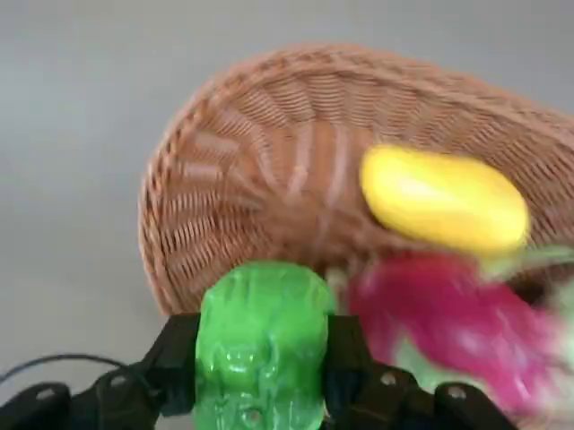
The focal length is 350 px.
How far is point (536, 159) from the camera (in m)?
0.239
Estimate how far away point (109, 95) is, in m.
0.288
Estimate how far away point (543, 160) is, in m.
0.237
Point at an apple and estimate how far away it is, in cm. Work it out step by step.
Position in the image: (261, 313)
Endpoints: (196, 344), (326, 349)
Size in pixels = sqrt((326 - 196)^2 + (349 - 344)^2) = 130 px
Real size: about 4.4 cm
Depth = focal length * real size / size in pixels = 350 * 4.4 / 130 = 11.8 cm
